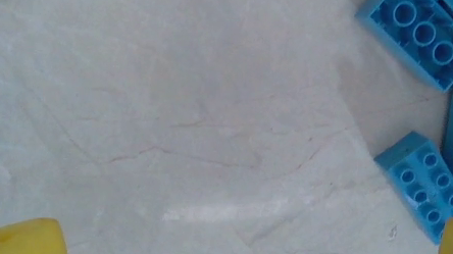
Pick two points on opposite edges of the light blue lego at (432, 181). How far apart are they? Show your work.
Real span ≈ 3.2 cm
Opposite edges: (404, 201), (449, 170)
Span in pixels = √((449 - 404)² + (201 - 170)²) = 55 px
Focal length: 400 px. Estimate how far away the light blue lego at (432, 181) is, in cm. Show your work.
Distance = focal length · real span / span in pixels = 400 · 3.2 / 55 = 23.3 cm
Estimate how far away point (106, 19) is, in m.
0.216
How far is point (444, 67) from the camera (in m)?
0.226
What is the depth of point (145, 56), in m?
0.222
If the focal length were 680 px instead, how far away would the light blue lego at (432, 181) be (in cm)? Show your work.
Distance = focal length · real span / span in pixels = 680 · 3.2 / 55 = 39.6 cm
